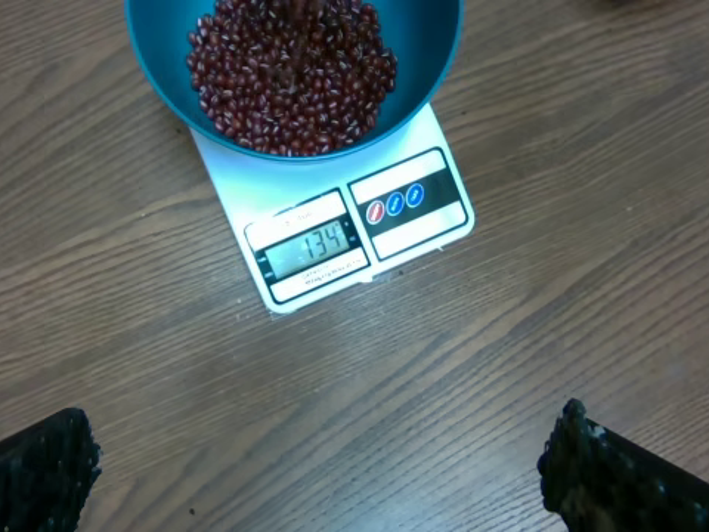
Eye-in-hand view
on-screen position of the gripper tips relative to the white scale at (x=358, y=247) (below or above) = Below.
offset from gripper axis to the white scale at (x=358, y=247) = 19 mm right and 56 mm down.
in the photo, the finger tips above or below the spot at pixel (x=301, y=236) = Below.
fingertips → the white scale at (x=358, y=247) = 228 mm.
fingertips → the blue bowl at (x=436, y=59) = 229 mm.
